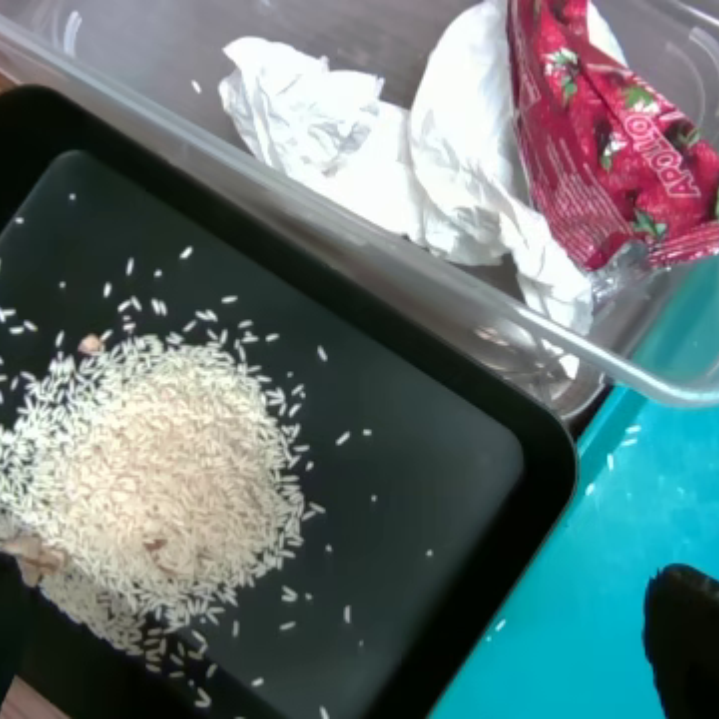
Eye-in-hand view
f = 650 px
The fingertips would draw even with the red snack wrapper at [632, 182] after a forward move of 0.14 meters.
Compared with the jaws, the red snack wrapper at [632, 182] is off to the right.
